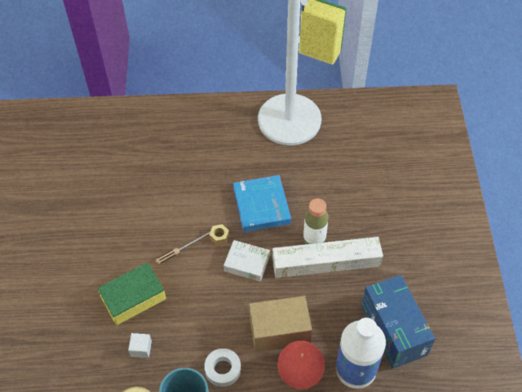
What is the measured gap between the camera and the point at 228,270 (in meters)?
1.432

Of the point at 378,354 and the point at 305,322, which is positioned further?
the point at 305,322

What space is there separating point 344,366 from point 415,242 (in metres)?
0.322

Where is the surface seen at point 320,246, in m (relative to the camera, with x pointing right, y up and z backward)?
(0.108, -0.092, -1.424)

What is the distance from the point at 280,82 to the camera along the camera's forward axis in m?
2.867

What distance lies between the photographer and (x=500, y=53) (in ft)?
9.650

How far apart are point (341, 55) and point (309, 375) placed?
1.796m

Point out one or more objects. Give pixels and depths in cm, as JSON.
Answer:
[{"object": "box", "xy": [327, 257], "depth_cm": 141.0}]

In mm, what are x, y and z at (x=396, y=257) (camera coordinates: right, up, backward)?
(254, -115, -1454)

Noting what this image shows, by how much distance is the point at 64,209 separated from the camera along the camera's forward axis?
1.518 meters

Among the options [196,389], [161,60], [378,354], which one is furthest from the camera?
[161,60]

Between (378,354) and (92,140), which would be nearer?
(378,354)

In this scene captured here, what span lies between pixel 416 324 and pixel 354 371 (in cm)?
13.6

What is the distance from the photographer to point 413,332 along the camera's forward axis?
4.234 ft

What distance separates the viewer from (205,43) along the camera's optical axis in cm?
297.8

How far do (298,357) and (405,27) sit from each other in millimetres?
2039

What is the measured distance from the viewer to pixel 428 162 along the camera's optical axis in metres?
1.574

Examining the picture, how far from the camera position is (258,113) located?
1634 millimetres
